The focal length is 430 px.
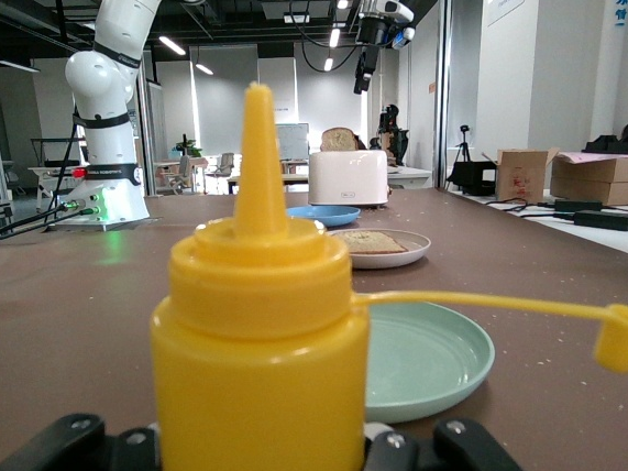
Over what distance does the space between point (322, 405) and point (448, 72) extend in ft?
5.669

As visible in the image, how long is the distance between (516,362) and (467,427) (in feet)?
0.902

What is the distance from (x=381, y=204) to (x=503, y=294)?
2.424 ft

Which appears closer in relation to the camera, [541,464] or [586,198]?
[541,464]

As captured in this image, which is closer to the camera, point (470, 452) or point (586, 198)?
point (470, 452)

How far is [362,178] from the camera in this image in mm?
1204

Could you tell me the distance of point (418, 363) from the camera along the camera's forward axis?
32.8 cm

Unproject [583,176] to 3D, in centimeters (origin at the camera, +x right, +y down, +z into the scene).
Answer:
(82.5, -18.0, 130.8)

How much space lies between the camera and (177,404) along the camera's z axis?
0.081 meters

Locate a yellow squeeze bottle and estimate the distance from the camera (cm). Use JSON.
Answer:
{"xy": [256, 367], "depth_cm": 7.5}

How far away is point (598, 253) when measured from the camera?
68.3 cm

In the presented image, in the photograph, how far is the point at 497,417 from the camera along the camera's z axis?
0.272m

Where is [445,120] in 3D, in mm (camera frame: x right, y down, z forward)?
(498, -433, 1620)

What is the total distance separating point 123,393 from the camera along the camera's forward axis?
309 mm

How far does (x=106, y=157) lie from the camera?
1009 millimetres

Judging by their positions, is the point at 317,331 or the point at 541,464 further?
the point at 541,464

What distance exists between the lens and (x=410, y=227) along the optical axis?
943mm

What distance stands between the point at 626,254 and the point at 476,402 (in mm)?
547
